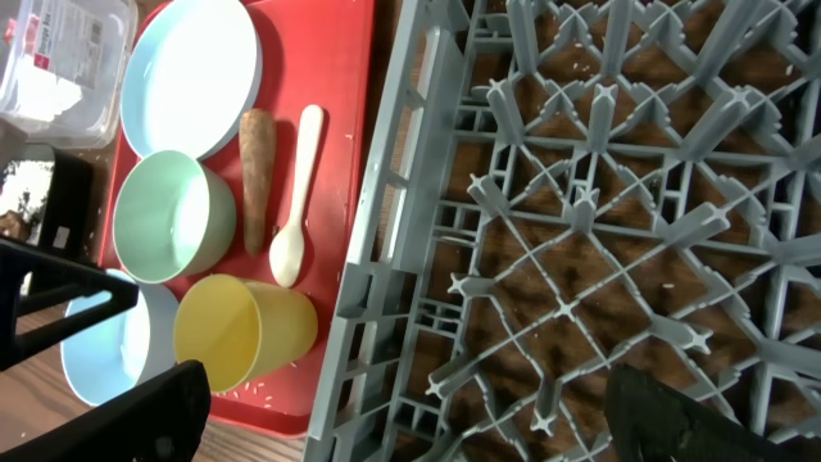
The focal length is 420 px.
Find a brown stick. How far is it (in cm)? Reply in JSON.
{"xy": [258, 130], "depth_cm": 35.3}
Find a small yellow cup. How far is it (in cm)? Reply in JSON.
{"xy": [246, 320], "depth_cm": 31.8}
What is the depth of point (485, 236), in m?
0.29
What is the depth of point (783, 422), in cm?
22.0
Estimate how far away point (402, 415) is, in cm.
29.5
